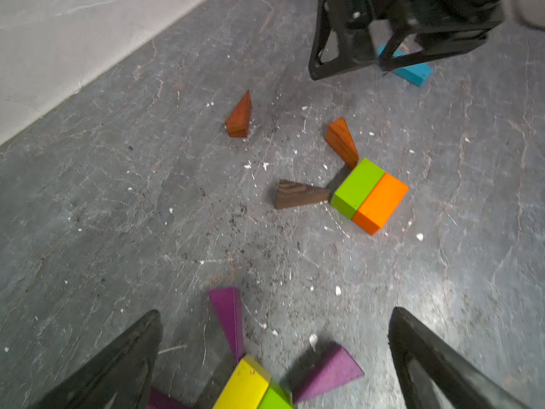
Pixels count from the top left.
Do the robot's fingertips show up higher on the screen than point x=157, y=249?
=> no
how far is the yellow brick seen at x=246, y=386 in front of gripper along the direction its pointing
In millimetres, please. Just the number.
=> 39
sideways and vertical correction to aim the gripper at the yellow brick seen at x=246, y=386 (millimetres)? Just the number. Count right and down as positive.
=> (-24, +128)
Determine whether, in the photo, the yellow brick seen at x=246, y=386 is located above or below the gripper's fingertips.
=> below
